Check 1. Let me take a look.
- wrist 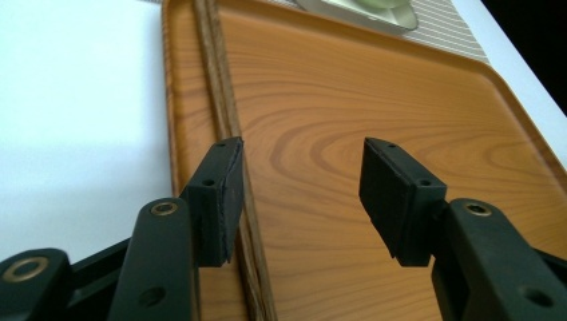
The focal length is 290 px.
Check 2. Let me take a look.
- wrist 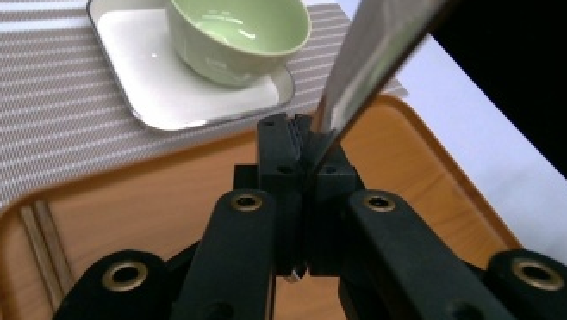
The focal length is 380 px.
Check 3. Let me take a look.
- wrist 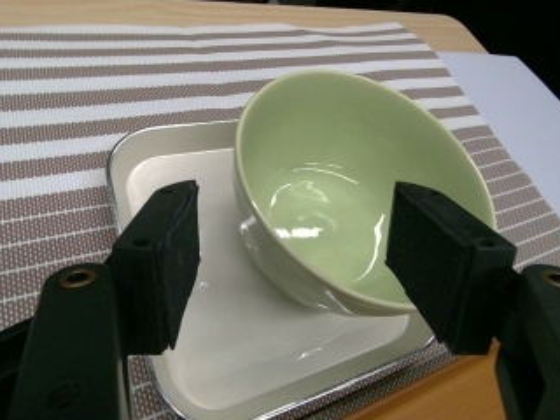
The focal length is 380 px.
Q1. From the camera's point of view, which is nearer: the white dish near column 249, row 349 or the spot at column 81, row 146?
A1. The white dish near column 249, row 349.

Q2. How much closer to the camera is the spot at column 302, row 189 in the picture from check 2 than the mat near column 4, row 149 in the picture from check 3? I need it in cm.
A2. 9.9 cm.

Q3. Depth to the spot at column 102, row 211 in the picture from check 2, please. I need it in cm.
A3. 22.4 cm.

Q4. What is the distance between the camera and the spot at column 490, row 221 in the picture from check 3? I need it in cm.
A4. 16.9 cm.

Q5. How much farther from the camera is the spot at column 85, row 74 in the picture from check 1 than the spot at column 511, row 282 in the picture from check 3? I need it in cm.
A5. 6.0 cm.

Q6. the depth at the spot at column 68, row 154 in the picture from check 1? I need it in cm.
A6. 11.7 cm.

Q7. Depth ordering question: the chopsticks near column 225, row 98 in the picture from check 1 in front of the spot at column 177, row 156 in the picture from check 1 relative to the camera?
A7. No.

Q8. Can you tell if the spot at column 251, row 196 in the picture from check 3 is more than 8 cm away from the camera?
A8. Yes.

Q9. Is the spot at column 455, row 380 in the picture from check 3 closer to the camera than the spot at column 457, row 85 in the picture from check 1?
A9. Yes.

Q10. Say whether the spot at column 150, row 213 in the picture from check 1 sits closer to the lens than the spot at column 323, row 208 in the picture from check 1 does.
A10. Yes.

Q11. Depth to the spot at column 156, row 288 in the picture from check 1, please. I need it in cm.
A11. 5.1 cm.

